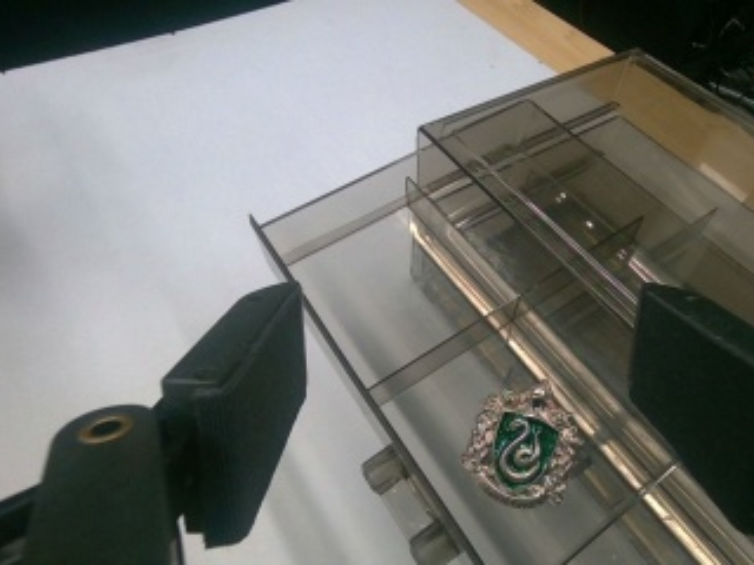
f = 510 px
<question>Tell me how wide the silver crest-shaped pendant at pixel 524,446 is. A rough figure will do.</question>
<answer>around 35 mm</answer>
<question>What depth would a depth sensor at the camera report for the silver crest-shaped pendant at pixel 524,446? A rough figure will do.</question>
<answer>around 160 mm</answer>
